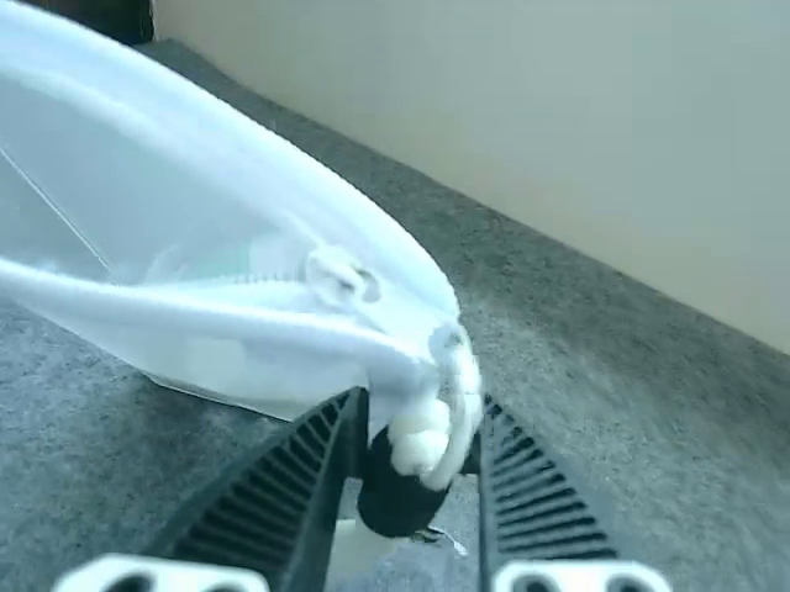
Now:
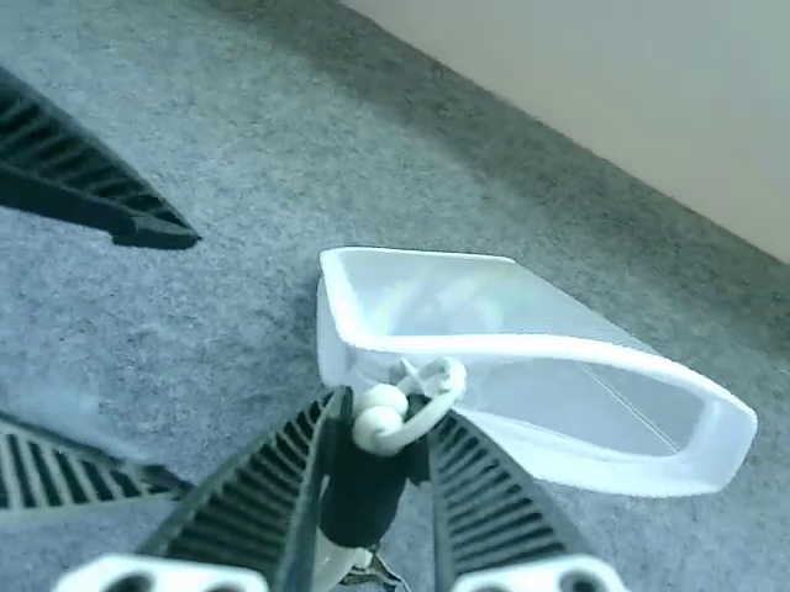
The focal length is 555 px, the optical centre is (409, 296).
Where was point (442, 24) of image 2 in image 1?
[499, 173]
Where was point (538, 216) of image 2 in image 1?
[641, 396]
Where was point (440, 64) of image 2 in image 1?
[498, 214]
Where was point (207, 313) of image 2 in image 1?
hidden
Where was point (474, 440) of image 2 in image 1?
on the gripper
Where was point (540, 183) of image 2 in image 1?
[635, 350]
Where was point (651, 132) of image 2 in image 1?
[767, 284]
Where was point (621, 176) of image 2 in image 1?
[734, 337]
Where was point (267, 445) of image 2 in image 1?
on the gripper
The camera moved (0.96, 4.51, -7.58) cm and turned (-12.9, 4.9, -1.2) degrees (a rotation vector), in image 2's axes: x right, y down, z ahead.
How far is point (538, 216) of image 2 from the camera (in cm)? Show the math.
Match in image 1: (641, 396)
Lens distortion: small
Without the rotation = (641, 396) rotated by (12.9, -4.9, 1.2) degrees = (583, 273)
Disparity in y = 273 - 216 = 57 px
Pixels from centre = 273 - 296 = -23 px
Depth = (focal length * move down - pixels from centre * move ahead) / disparity = (555 * 4.51 - (-23) * (-7.58)) / 57 = (2503.05 - 174.34) / 57 = 2328.71 / 57 = 40.9 cm
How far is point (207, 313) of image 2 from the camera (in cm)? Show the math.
Match in image 1: hidden, so can't triangulate
Estimated depth ≈ 30.0 cm
